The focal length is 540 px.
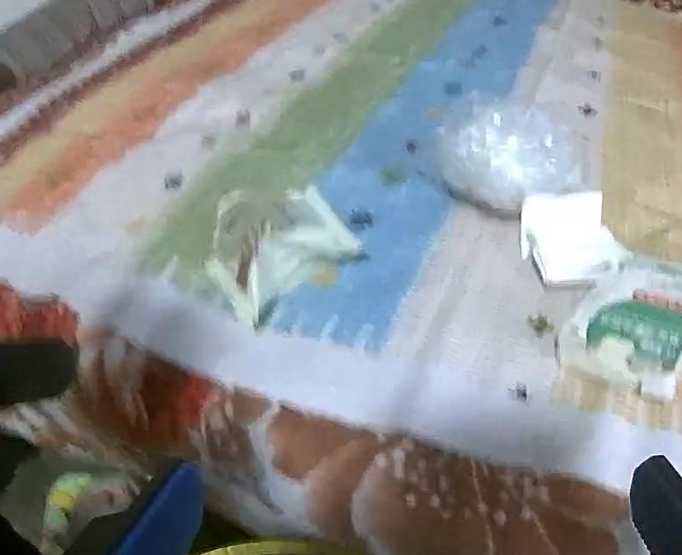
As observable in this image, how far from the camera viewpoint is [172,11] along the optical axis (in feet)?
2.918

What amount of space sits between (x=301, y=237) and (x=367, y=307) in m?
0.061

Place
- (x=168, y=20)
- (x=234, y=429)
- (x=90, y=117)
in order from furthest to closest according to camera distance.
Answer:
(x=168, y=20), (x=90, y=117), (x=234, y=429)

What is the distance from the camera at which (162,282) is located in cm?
36.5

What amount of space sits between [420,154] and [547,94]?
0.183m

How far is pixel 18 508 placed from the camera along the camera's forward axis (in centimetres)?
82.5

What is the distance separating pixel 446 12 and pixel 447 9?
0.053 ft

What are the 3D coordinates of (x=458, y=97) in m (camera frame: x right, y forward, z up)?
(0.117, 0.526, 0.188)

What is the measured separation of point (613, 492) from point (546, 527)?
39 millimetres

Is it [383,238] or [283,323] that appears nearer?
[283,323]

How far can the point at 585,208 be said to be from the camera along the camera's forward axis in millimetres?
340

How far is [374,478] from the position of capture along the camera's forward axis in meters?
0.267

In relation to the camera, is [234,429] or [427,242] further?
[427,242]

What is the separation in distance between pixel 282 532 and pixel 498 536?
141 mm

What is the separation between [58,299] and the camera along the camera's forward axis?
37.5 cm

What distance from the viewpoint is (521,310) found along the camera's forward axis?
12.58 inches

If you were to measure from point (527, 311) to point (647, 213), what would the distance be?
15.9 cm

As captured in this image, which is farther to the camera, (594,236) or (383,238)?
(383,238)

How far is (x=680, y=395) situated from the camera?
0.256m

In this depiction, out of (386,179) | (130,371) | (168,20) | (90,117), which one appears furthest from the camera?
(168,20)

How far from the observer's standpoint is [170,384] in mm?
321

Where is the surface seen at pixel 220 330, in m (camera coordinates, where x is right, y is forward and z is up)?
(-0.079, 0.339, -0.033)

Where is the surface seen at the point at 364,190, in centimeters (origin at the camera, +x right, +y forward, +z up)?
(1.8, 42.7, 7.0)
